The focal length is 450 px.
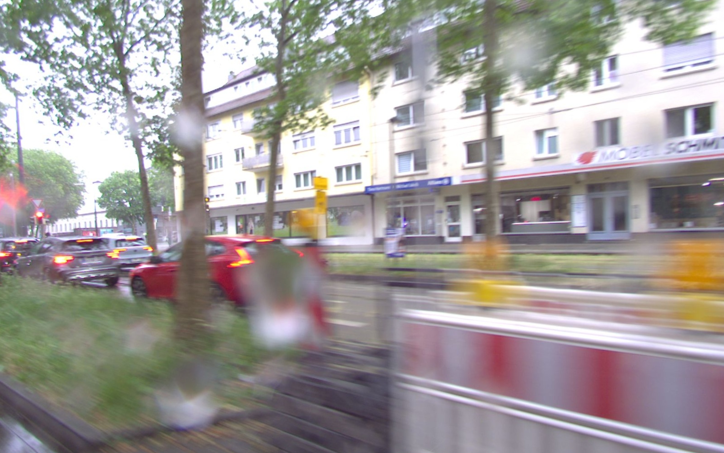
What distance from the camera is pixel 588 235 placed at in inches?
884

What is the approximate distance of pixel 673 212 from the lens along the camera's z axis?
20.6 m

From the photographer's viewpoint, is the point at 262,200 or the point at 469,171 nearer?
the point at 469,171

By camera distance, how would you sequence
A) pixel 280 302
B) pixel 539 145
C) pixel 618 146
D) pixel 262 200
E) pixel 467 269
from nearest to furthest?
pixel 280 302, pixel 467 269, pixel 618 146, pixel 539 145, pixel 262 200

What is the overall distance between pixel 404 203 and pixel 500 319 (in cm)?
1815

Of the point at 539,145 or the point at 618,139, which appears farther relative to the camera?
the point at 539,145

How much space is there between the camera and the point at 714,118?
19.8 metres

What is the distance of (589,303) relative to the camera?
901 cm

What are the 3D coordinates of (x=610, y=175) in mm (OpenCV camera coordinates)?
(11293, -2262, 21790)

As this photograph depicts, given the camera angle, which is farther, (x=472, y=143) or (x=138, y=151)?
(x=472, y=143)

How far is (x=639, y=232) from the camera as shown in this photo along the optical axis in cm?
2120

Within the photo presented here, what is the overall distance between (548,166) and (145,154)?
19706 millimetres

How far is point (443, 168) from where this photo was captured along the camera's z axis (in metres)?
26.7

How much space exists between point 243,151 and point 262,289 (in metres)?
31.8

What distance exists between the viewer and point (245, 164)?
34.9m

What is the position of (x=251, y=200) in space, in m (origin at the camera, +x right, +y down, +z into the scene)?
(-8.61, -1.99, 34.71)

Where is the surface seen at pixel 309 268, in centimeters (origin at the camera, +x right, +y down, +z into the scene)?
(-43, 33, 366)

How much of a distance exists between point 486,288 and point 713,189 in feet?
67.0

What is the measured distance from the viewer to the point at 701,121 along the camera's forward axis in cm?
2377

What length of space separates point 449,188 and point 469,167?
157 cm

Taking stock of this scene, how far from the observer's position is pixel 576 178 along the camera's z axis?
22.6 metres

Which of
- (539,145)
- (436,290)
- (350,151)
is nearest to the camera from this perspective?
(436,290)

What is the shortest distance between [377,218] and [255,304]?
878 inches
